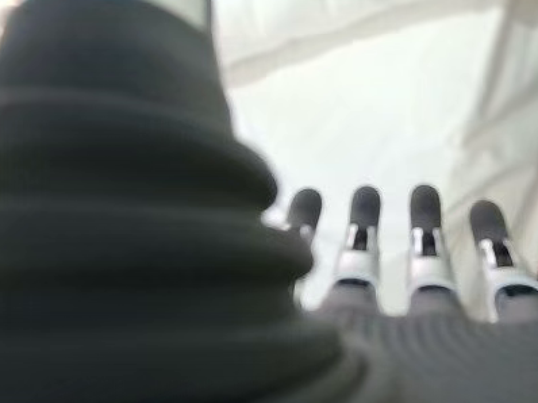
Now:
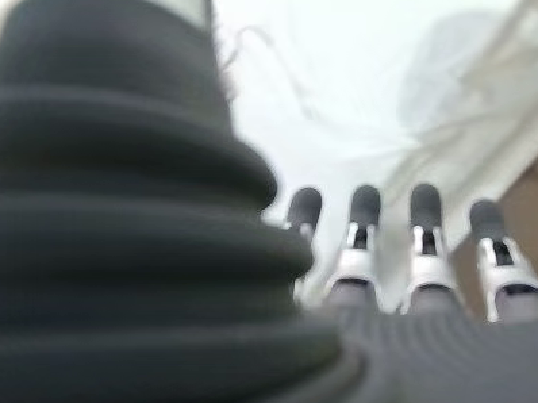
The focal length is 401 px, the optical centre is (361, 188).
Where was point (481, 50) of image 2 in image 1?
[478, 111]
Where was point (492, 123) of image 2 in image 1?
[514, 175]
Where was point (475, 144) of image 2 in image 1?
[504, 201]
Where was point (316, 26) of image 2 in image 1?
[294, 143]
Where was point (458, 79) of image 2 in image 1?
[465, 145]
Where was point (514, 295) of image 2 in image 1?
on the gripper
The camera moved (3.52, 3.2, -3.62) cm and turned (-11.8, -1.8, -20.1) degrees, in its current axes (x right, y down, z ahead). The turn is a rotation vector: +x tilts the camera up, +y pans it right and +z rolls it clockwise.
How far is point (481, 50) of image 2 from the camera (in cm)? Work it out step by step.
Match in image 1: (478, 111)
Lens distortion: small
With the camera's turn undone = (478, 111) rotated by (11.8, 1.8, 20.1) degrees = (534, 73)
Parallax in x = 534 − 481 = 53 px
Pixels from centre = 534 − 361 = 173 px
Depth = (focal length × move right − pixels from centre × move ahead) ÷ parallax = (401 × 3.52 − 173 × (-3.62)) ÷ 53 = (1411.52 − (-626.26)) ÷ 53 = 2037.78 ÷ 53 = 38.4 cm
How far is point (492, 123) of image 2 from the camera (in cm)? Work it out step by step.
Match in image 1: (514, 175)
Lens distortion: small
With the camera's turn undone = (514, 175) rotated by (11.8, 1.8, 20.1) degrees = (540, 150)
Parallax in x = 540 − 492 = 48 px
Pixels from centre = 540 − 361 = 179 px
Depth = (focal length × move right − pixels from centre × move ahead) ÷ parallax = (401 × 3.52 − 179 × (-3.62)) ÷ 48 = (1411.52 − (-647.98)) ÷ 48 = 2059.5 ÷ 48 = 42.9 cm
